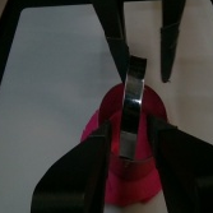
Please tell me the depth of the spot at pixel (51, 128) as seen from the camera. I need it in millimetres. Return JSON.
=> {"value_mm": 228}
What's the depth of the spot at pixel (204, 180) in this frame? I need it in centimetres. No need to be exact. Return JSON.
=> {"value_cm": 7}
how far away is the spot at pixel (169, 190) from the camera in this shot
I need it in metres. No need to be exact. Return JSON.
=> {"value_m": 0.11}
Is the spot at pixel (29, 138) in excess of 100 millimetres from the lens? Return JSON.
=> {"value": true}
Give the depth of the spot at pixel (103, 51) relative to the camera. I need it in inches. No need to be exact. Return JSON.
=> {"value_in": 10}
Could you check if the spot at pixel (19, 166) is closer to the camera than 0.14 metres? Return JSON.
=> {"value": false}
